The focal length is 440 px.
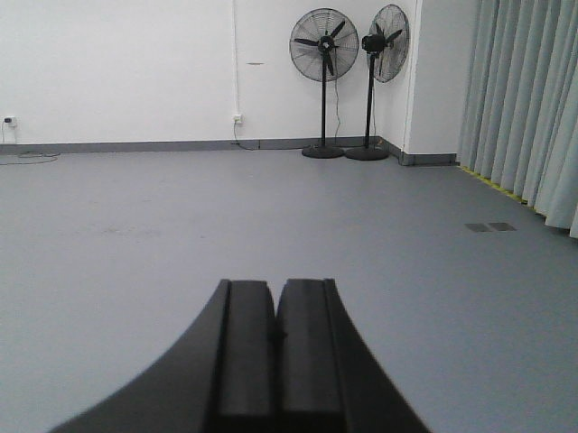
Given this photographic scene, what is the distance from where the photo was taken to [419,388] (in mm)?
1350

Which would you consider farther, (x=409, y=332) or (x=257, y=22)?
(x=257, y=22)

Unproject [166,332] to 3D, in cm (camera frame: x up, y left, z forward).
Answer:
(-48.2, 40.7, 161.3)

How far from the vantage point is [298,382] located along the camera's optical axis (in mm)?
87

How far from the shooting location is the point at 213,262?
6.968 feet

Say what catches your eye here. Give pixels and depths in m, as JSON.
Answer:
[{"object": "white wall", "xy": [116, 62], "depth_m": 4.058}, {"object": "wall socket", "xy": [238, 118], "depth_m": 4.233}, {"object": "bare grey floor", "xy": [135, 225], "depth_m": 2.567}]

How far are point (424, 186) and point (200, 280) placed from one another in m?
1.902

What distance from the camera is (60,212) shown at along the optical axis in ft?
9.119

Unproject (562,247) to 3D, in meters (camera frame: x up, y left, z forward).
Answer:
(-0.245, -1.403, 2.250)

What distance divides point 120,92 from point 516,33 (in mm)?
3235

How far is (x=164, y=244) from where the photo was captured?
7.646 ft

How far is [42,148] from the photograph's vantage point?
14.052ft

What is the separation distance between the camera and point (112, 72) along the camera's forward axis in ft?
13.411

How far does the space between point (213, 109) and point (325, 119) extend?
1063 millimetres

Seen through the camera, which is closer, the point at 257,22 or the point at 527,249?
the point at 527,249

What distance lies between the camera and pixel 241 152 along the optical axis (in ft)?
13.825

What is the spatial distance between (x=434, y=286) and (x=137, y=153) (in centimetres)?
315.3

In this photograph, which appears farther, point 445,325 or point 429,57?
point 429,57
